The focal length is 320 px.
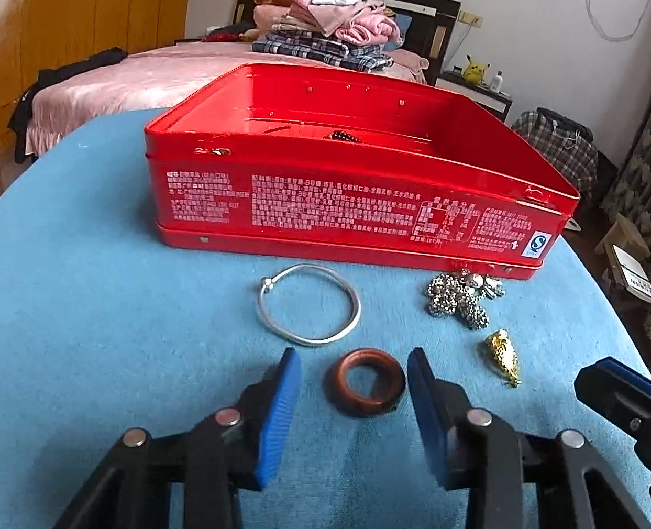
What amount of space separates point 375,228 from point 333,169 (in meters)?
0.038

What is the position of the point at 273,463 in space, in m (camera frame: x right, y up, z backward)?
(-0.014, -0.050, -0.070)

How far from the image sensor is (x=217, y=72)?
788 millimetres

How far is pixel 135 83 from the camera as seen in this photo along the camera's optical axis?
67.6 centimetres

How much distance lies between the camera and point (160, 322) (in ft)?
0.431

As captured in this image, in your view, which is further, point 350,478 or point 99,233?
point 99,233

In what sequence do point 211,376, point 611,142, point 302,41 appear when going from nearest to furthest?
point 211,376, point 302,41, point 611,142

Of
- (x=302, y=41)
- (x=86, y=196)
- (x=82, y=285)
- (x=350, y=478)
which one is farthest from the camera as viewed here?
(x=302, y=41)

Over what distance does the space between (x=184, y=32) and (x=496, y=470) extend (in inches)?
159.58

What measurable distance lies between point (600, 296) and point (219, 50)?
1.761 metres

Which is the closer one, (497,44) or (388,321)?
(388,321)

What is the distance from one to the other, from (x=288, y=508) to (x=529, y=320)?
159 millimetres

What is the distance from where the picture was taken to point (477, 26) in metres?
1.584

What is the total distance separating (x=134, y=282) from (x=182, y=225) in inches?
1.54

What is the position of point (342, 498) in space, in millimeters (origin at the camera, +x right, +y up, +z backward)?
(4, -78, -87)

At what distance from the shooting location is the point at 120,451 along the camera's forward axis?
0.058 m

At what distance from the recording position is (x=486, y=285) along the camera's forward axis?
170 millimetres

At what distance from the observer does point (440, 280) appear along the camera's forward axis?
164mm

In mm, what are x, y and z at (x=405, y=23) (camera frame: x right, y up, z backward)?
(499, 1672, -1714)

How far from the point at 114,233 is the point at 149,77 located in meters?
0.879

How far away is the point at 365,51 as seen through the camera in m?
1.138

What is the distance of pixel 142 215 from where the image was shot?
18.7 centimetres

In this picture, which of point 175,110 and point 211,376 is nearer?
point 211,376
